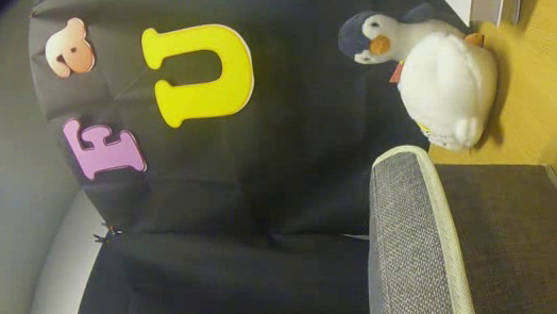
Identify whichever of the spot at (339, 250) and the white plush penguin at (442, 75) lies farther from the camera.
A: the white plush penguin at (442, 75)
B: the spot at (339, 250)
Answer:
B
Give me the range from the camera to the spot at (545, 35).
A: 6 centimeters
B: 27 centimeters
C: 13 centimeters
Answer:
B
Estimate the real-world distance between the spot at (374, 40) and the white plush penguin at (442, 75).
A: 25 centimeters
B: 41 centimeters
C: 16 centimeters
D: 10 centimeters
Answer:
C
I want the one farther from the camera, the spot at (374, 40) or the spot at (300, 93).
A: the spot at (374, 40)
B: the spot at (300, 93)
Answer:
B
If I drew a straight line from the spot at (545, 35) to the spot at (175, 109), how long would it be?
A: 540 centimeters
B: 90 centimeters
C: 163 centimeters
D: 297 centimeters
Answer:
B
